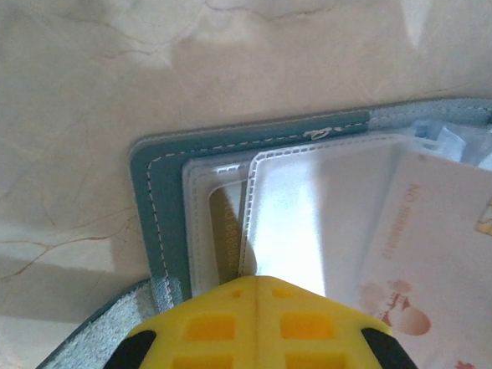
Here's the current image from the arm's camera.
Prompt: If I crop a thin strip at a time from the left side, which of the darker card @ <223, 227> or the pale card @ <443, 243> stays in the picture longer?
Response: The pale card

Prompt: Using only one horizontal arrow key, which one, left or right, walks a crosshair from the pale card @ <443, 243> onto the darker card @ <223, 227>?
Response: Left

